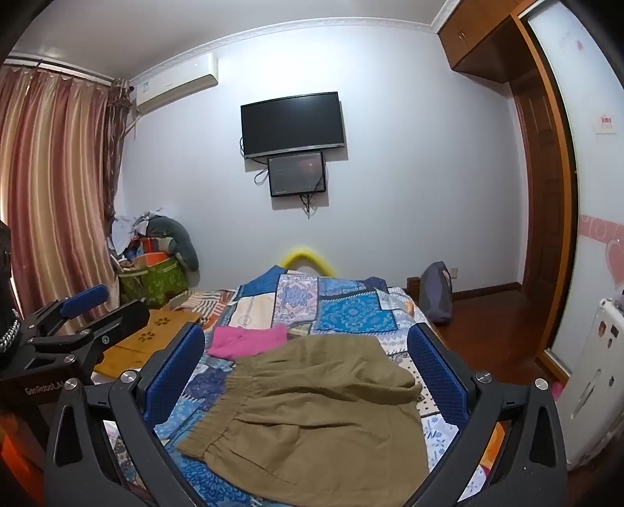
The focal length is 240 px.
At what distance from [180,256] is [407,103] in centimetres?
216.9

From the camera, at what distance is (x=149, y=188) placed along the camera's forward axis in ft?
5.864

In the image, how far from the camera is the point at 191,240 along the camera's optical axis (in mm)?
1858

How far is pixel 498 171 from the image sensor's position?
1.490 metres

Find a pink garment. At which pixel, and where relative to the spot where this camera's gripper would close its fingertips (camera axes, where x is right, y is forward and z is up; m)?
(245, 339), offset (-0.198, 0.621, -0.232)

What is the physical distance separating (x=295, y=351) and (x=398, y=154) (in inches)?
63.02

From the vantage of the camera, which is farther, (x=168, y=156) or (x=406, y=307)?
(x=168, y=156)

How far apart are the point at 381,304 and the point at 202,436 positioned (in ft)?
2.262

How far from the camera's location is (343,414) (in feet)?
1.123

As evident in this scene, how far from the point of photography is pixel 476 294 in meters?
1.765

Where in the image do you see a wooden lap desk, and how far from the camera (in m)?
[144, 339], 0.773 m

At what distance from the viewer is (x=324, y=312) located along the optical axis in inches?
33.70

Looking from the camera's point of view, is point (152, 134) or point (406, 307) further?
point (152, 134)

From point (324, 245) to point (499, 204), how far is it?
5.329ft

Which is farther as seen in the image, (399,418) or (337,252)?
(337,252)

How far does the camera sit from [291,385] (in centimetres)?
40.4

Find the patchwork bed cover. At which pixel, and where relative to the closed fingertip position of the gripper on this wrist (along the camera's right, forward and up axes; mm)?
(351, 312), offset (157, 665, -146)

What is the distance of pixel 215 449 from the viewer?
0.804ft

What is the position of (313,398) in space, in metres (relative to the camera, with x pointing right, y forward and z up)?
(0.015, 0.384, -0.253)

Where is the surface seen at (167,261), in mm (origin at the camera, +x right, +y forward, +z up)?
(-1074, 1668, -21)
